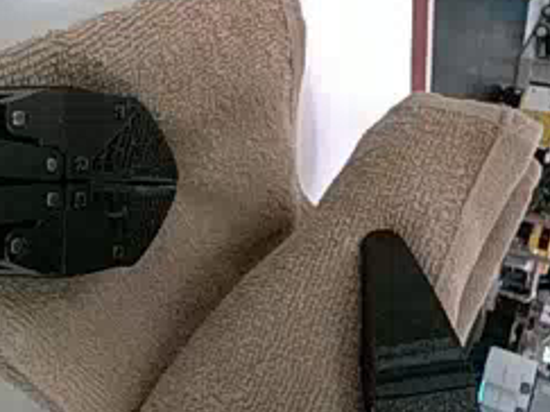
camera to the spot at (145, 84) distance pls 16.1 centimeters
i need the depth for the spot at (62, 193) 13.8 centimeters
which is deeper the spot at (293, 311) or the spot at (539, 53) the spot at (539, 53)
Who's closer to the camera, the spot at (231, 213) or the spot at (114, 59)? the spot at (114, 59)
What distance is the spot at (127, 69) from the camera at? 15.6 centimeters
